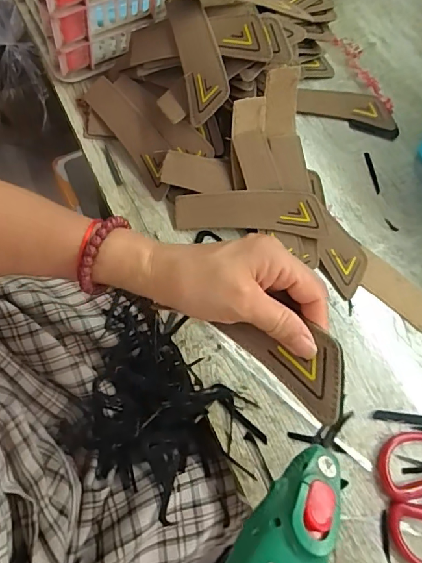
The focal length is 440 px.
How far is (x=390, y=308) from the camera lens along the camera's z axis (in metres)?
0.485

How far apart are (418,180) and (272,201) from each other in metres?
0.200

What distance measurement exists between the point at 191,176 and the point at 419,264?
0.261 meters

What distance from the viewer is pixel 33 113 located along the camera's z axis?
0.826m

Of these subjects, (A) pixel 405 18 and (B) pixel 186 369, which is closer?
(B) pixel 186 369

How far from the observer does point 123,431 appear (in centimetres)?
45.1

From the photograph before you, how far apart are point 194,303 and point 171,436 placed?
0.705ft

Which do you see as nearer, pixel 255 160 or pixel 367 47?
pixel 255 160

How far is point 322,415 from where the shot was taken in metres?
0.288

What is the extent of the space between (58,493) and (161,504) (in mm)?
103

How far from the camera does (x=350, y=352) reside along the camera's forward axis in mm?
468

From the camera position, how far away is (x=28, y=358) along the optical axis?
41.1 centimetres

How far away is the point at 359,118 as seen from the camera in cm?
53.5

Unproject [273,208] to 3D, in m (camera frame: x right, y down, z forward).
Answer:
(0.061, -0.081, 0.448)

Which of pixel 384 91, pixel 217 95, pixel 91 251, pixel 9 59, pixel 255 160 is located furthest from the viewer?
pixel 9 59

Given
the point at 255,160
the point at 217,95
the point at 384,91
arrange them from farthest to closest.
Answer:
the point at 384,91 > the point at 255,160 > the point at 217,95

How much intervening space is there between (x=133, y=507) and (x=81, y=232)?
26.4 centimetres

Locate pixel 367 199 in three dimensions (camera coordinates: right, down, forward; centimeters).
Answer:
(17.2, -10.1, 51.1)

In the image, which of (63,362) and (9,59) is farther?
(9,59)

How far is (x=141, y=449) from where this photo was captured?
0.445 metres

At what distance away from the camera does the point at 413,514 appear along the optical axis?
436 mm

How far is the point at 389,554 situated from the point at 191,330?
235 millimetres

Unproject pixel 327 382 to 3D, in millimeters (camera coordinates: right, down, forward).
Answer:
(66, 54, 289)
